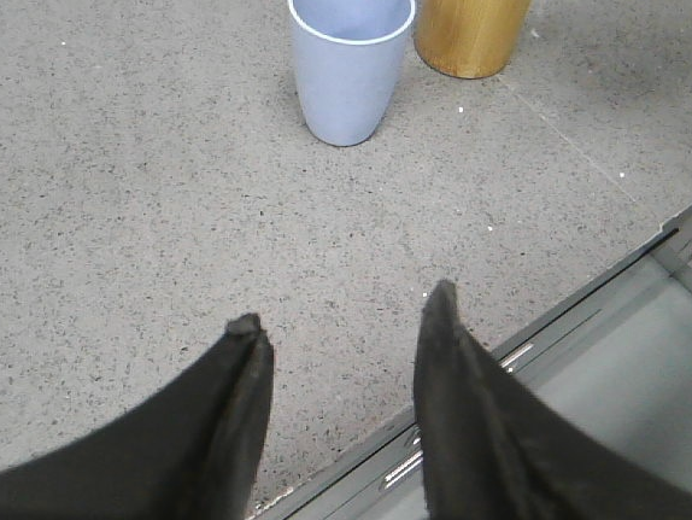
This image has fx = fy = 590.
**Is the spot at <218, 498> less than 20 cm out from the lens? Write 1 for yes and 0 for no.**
1

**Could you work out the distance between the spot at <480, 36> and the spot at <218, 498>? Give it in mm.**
I'd say 427 mm.

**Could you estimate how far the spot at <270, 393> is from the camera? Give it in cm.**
Maybe 12.5 cm.

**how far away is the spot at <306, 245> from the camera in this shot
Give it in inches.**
I'd estimate 15.3 in.

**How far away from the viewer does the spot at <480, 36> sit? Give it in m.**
0.442 m.

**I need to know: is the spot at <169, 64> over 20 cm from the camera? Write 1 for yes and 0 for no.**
1

